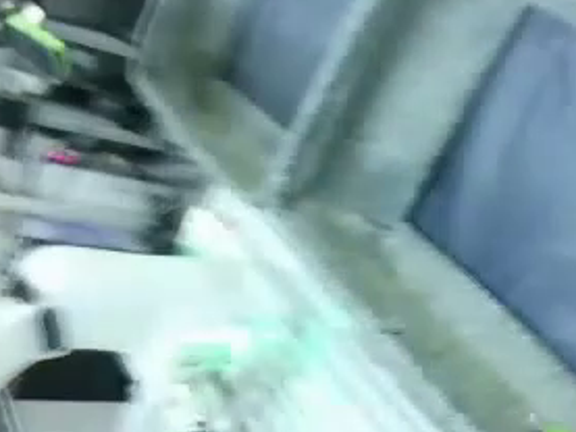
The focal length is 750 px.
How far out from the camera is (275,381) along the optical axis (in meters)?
0.819

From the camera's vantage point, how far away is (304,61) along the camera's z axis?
624 mm

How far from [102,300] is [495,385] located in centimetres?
49.1

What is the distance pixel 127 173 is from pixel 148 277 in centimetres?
146.8

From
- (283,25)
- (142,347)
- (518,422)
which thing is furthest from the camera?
(142,347)

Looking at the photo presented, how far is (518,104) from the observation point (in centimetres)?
44.6

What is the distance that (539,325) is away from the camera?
16.39 inches

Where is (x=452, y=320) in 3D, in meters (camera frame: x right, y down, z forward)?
(0.095, 0.060, 0.428)

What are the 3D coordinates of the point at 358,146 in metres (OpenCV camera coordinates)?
(0.046, -0.046, 0.493)

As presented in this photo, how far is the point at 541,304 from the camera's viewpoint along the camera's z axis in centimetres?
41.7

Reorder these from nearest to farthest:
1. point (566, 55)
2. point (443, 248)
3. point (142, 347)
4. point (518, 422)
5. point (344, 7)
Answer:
point (518, 422) → point (566, 55) → point (443, 248) → point (344, 7) → point (142, 347)

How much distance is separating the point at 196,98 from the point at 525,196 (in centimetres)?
37.5

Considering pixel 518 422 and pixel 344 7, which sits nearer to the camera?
pixel 518 422

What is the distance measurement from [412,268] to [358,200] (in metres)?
0.061

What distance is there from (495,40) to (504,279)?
5.90 inches

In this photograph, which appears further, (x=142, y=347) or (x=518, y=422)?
(x=142, y=347)

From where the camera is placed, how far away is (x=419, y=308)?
43.3 cm

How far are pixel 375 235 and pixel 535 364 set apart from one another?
5.52 inches

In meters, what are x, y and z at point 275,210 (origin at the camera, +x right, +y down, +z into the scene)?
(-0.008, -0.003, 0.465)

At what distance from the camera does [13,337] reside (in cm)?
67.6

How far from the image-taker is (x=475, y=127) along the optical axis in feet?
1.542

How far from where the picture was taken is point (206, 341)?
2.684ft

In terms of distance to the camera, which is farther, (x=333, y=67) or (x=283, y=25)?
(x=283, y=25)
